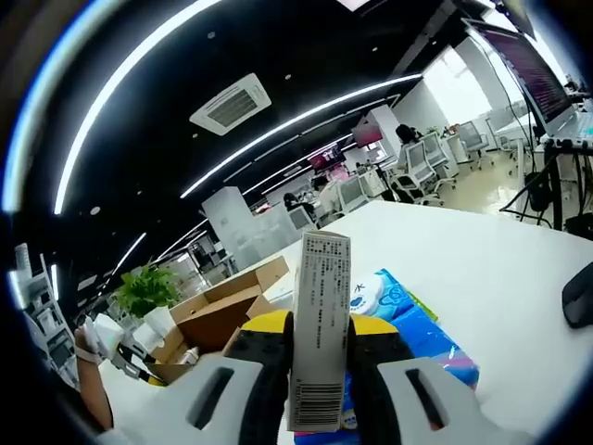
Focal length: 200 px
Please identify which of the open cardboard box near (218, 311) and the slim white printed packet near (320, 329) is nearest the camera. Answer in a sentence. Looking at the open cardboard box near (218, 311) and the slim white printed packet near (320, 329), the camera sits closer to the slim white printed packet.
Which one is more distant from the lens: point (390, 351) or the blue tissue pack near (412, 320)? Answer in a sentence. When point (390, 351) and the blue tissue pack near (412, 320) are compared by camera distance, the farther is the blue tissue pack near (412, 320).
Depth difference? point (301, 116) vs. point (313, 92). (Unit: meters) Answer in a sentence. Seen from the camera, point (301, 116) lies further off than point (313, 92) by about 0.59 m.
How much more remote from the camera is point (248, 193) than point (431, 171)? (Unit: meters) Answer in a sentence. With point (431, 171) set to zero depth, point (248, 193) sits at 2.12 m.
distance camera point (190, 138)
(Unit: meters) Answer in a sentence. Point (190, 138) sits 2.38 m from the camera.
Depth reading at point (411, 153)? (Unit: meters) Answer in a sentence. The distance from the camera to point (411, 153) is 2.34 m.
